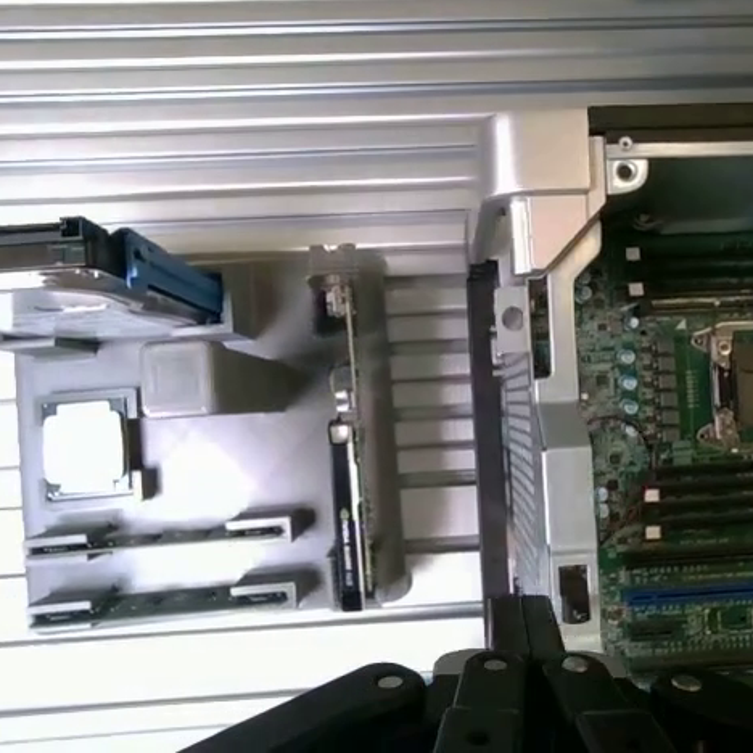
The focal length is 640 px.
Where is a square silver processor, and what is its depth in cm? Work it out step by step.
Position in the image: (87, 440)
Edges: (87, 395), (93, 496)
Size in pixels = √((93 − 87)² + (496 − 395)²) = 101 px
Physical size ≈ 5.8 cm
Depth = focal length × physical size ÷ size in pixels = 640 × 5.8 ÷ 101 = 36.8 cm
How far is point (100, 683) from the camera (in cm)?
36.5
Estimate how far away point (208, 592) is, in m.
0.360
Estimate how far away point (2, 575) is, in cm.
36.8
